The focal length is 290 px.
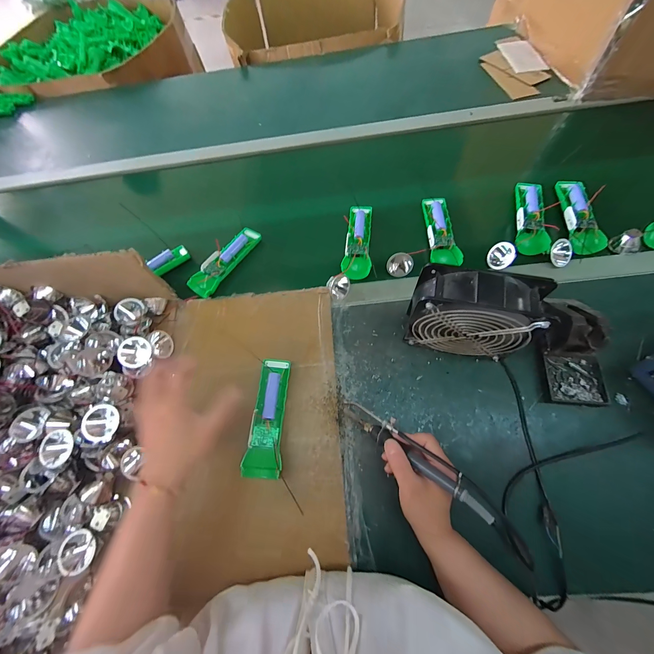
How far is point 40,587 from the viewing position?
31.8 cm

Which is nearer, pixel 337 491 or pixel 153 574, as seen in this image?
pixel 153 574

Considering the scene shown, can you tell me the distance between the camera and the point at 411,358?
1.447 feet

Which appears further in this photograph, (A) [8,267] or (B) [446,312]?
(A) [8,267]

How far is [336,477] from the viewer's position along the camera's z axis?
1.235 ft

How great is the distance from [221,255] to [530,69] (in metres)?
0.782

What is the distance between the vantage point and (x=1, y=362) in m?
0.364

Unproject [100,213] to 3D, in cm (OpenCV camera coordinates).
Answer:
(-52.0, -26.1, 65.8)

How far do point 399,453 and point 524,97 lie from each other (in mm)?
772

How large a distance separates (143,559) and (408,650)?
0.238m

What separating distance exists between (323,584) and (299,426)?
0.175 meters

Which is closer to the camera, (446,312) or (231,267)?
(446,312)

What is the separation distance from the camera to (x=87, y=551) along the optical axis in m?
0.325

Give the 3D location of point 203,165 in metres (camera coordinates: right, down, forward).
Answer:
(-0.306, -0.401, 0.712)

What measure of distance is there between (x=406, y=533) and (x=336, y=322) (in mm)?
296

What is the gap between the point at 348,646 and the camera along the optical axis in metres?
0.211

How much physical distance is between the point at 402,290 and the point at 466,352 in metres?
0.146

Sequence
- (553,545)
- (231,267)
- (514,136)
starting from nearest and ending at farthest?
(553,545), (231,267), (514,136)

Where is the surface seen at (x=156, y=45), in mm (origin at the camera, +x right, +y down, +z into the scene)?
(-509, -838, 854)

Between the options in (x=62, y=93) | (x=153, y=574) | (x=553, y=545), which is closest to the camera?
(x=153, y=574)

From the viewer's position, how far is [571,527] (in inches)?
15.10

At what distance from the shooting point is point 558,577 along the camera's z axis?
30.7 centimetres

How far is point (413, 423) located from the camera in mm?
401
